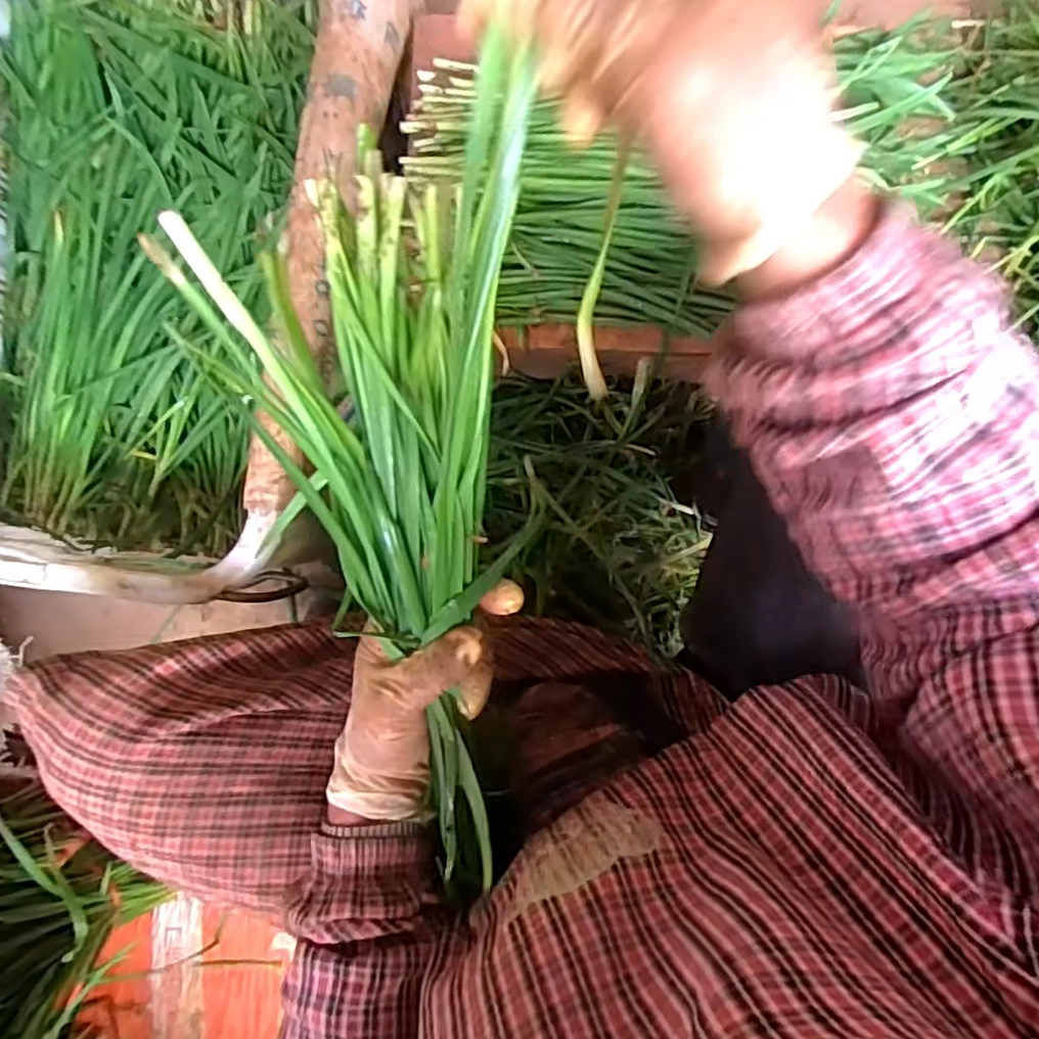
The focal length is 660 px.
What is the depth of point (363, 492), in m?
0.281
